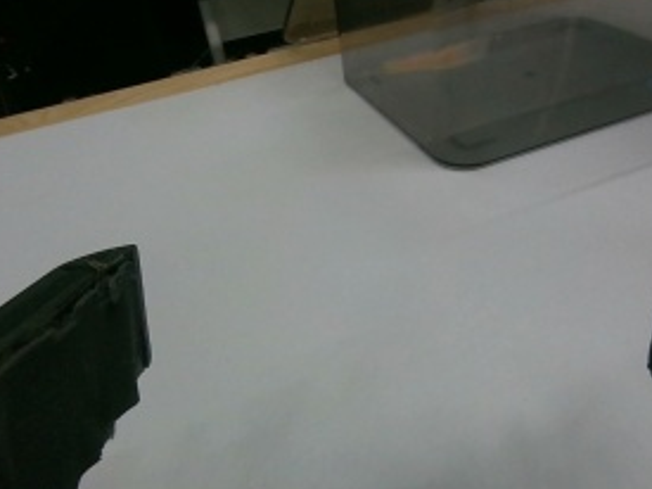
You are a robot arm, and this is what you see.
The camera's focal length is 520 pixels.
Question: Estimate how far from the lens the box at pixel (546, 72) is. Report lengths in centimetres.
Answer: Seen from the camera, the box at pixel (546, 72) lies at a depth of 25.2 cm.

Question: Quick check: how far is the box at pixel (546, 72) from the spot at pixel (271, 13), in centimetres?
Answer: The direct distance between the box at pixel (546, 72) and the spot at pixel (271, 13) works out to 159.1 cm.

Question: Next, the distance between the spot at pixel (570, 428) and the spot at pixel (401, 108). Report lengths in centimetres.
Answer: The spot at pixel (570, 428) and the spot at pixel (401, 108) are 20.1 cm apart.

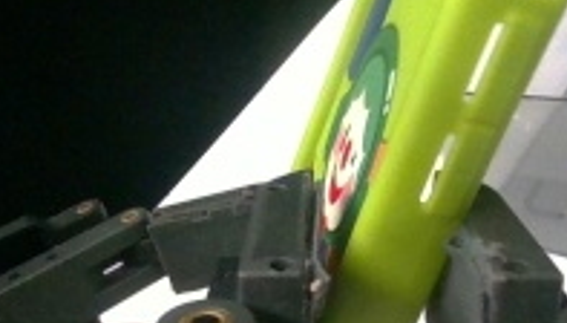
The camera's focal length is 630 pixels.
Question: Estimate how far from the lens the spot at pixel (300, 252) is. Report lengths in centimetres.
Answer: Seen from the camera, the spot at pixel (300, 252) lies at a depth of 7.9 cm.

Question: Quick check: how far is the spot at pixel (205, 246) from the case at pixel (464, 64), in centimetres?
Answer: The direct distance between the spot at pixel (205, 246) and the case at pixel (464, 64) works out to 9.7 cm.

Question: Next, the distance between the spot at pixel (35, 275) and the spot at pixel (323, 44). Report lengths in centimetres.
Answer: The spot at pixel (35, 275) and the spot at pixel (323, 44) are 42.5 cm apart.

